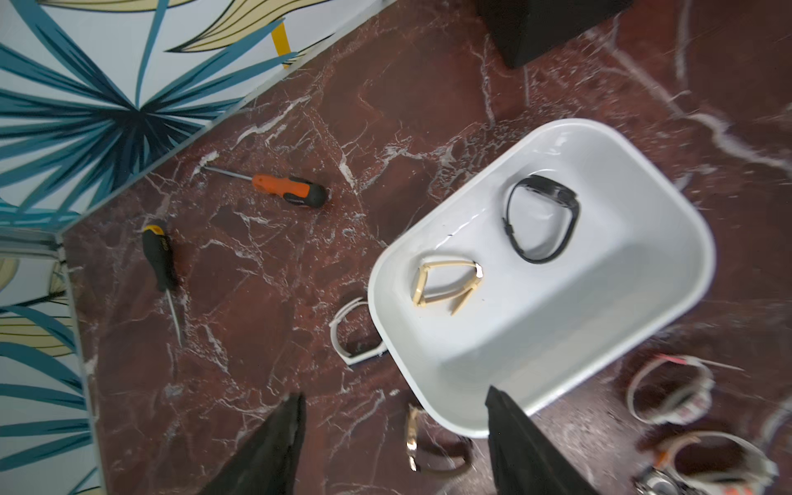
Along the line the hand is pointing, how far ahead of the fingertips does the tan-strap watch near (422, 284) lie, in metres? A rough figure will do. 0.17
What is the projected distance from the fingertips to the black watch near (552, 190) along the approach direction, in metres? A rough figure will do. 0.17
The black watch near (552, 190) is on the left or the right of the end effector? right
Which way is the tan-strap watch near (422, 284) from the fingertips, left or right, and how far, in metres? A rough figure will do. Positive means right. 0.03
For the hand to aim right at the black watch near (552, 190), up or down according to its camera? up
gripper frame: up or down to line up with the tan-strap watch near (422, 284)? down
